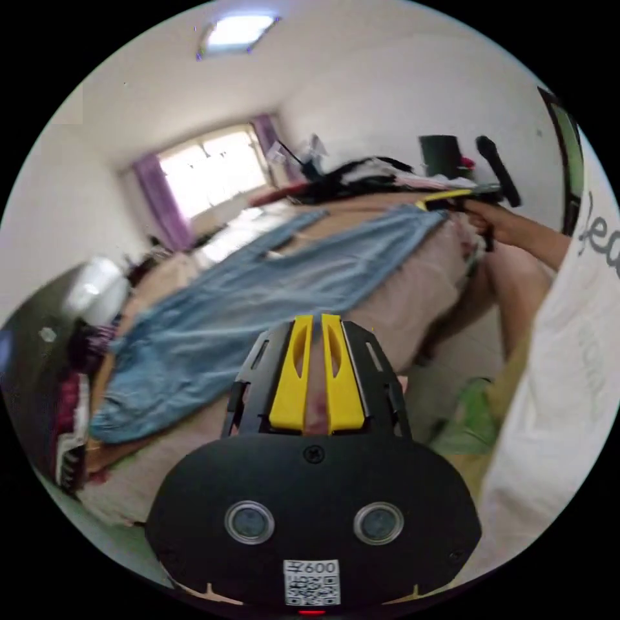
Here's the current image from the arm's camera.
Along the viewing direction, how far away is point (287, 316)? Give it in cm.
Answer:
32.9
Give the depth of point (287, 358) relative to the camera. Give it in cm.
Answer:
9.1
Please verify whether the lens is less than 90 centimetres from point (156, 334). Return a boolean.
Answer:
True
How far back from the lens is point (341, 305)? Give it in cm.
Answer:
32.5
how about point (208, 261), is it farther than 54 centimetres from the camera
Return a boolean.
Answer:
True
